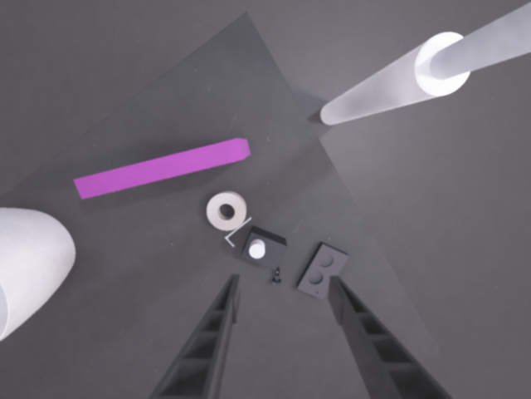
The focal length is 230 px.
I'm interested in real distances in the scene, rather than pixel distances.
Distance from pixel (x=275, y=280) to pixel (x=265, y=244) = 4 in
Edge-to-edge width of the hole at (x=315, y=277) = 1 in
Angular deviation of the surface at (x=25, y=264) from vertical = 4 degrees
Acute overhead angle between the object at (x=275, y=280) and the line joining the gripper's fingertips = 86 degrees
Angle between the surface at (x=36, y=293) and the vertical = 5 degrees
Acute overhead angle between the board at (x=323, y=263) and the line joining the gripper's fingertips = 65 degrees
